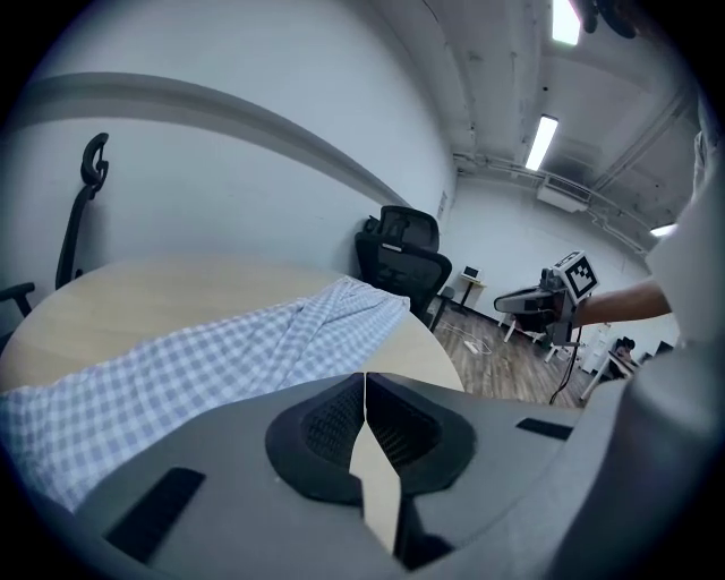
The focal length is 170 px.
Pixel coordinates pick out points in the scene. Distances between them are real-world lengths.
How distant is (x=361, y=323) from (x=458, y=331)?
8.091 feet

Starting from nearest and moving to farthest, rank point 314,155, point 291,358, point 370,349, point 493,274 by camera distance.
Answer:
point 291,358 < point 370,349 < point 314,155 < point 493,274

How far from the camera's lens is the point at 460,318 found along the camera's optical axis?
9.332ft

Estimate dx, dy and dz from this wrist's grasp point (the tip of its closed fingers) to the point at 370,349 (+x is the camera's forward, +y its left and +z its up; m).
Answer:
(0.186, -0.005, -0.054)

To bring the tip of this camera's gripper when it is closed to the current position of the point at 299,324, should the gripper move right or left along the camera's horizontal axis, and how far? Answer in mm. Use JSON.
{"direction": "left", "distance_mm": 120}

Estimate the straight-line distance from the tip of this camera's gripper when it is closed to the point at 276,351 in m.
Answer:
0.17

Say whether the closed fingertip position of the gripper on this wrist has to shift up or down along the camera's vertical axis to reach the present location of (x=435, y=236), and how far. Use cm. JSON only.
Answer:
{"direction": "up", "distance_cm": 29.3}

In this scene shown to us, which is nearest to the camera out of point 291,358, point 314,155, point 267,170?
point 291,358

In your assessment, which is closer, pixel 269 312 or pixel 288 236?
pixel 269 312

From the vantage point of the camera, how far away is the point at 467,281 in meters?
3.38

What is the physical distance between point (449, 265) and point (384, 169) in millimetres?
1297

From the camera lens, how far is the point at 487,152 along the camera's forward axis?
2189 mm

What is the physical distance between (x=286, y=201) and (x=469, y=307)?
3804 mm

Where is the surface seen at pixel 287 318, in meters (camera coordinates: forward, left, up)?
(0.293, 0.139, -0.053)

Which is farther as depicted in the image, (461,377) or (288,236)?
(461,377)

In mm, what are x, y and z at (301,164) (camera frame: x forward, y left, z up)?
(981, 422, 857)

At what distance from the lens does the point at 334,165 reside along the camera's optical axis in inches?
46.34

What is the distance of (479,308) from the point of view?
3.23m

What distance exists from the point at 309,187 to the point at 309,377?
1289 mm

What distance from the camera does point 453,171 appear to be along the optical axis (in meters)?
2.96

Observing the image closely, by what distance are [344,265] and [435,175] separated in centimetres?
216.6

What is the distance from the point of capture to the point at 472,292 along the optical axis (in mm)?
3313

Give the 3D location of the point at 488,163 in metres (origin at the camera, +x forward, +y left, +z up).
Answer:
(2.432, -2.438, 2.463)

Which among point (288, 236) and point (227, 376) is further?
point (288, 236)

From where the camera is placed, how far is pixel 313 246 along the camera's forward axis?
4.427 ft

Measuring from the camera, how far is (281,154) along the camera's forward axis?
0.85 meters

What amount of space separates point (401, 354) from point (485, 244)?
3.93m
